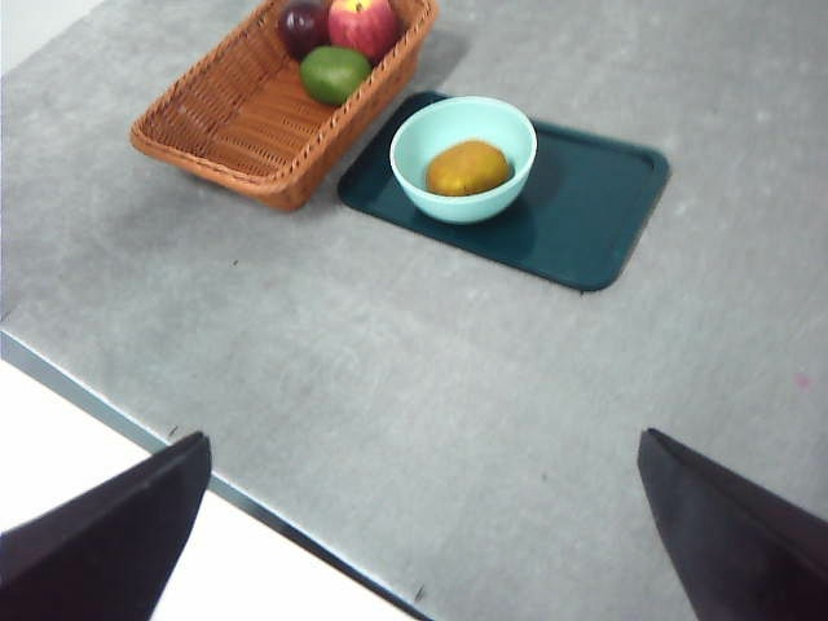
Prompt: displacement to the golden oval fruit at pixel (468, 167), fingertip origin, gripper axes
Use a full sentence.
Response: Move the gripper 3.6 centimetres right, 0.8 centimetres up and 38.0 centimetres forward.

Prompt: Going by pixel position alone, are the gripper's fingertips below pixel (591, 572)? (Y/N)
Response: N.

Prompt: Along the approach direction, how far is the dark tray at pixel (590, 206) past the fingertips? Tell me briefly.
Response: It's 39.1 centimetres.

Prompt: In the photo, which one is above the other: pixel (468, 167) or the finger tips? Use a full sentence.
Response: In the photo, pixel (468, 167) is above the finger tips.

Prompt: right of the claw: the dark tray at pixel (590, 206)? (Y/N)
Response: Y

